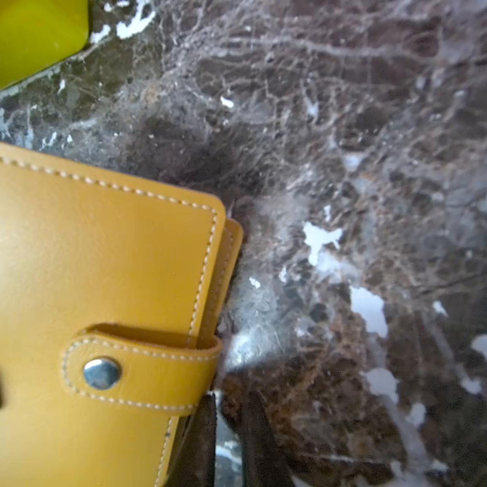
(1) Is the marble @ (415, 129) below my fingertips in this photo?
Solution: No
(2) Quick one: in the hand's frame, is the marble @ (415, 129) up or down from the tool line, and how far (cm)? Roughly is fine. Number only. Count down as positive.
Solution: -8
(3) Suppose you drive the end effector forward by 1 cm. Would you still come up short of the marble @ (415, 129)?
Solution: Yes
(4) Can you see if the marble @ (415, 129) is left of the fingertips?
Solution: No
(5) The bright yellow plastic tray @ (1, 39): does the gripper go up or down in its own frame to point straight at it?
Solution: up
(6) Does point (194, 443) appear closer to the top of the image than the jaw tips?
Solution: No
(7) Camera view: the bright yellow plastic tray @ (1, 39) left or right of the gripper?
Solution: left
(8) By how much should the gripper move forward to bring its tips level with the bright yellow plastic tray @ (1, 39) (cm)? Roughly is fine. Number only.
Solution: 8
